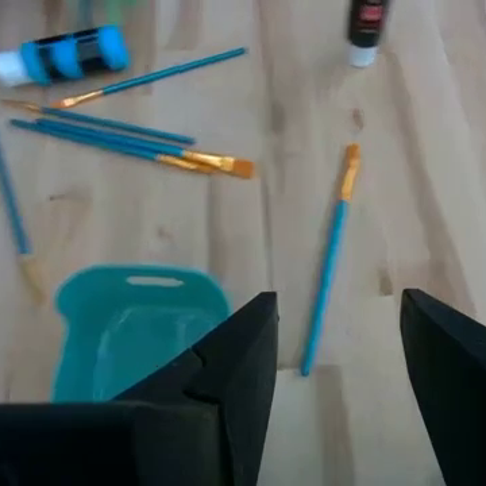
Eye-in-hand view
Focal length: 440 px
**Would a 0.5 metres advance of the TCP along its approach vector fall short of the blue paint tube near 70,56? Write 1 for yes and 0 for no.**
0

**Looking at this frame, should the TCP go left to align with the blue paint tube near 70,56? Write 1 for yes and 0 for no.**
1

